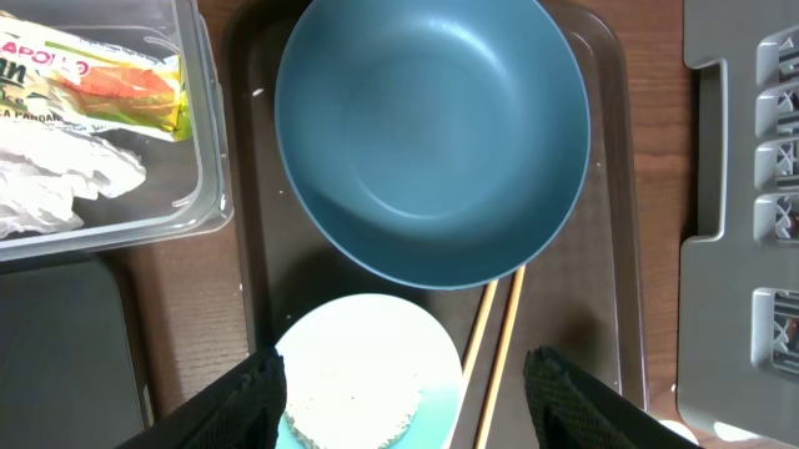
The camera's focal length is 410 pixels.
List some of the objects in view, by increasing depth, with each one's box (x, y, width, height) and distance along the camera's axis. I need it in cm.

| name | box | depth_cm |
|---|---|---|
| yellow snack packet | [0, 11, 191, 130] | 19.8 |
| clear plastic container | [0, 0, 232, 261] | 24.2 |
| blue bowl | [275, 0, 316, 289] | 28.9 |
| wooden chopstick | [442, 279, 56, 170] | 29.8 |
| wooden chopstick | [474, 266, 52, 183] | 30.5 |
| brown tray | [221, 0, 426, 449] | 32.8 |

